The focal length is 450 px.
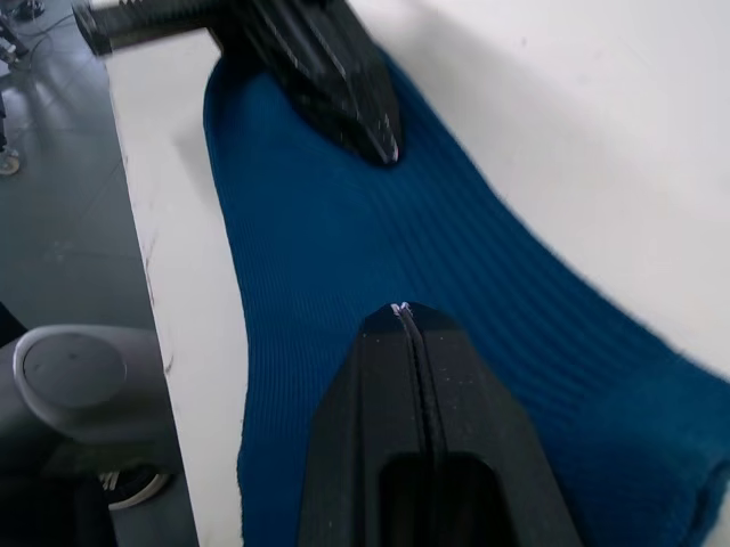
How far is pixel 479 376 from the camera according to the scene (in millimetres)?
67

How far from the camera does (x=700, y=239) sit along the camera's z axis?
0.368 feet

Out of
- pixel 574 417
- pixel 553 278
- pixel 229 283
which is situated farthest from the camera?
pixel 229 283

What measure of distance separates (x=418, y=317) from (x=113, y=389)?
0.25 metres

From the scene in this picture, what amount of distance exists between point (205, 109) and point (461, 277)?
12.1cm

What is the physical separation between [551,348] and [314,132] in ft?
0.34

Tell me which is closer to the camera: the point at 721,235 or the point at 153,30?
the point at 721,235

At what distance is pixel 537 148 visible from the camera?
137 millimetres

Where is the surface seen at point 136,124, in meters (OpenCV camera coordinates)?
(-0.092, -0.060, 0.179)

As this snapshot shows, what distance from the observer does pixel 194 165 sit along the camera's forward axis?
0.16 m

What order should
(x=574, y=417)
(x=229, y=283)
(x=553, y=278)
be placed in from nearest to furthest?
(x=574, y=417)
(x=553, y=278)
(x=229, y=283)

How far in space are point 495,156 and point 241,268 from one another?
84mm

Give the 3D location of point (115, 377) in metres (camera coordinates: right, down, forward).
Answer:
(-0.152, 0.065, 0.272)

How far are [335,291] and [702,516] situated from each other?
0.275 ft

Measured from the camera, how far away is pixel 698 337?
0.10 meters

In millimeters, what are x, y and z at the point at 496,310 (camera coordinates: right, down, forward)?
(31, 9, 104)

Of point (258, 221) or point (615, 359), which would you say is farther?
point (258, 221)

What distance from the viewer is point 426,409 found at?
62mm

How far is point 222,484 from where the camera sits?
3.97 inches

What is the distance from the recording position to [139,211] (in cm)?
15.4

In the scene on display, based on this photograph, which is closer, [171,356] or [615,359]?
[615,359]

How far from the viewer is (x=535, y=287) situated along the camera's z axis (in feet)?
0.35

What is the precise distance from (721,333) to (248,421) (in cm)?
10.9
